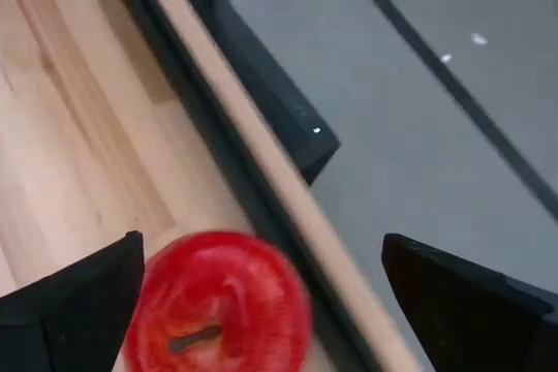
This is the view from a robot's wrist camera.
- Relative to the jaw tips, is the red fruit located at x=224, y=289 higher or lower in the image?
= Lower
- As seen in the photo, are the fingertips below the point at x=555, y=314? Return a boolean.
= False
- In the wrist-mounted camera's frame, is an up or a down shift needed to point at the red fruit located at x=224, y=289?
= down
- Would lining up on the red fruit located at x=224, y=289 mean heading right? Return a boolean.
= False
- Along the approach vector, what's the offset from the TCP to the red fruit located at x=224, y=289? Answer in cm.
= 0.8
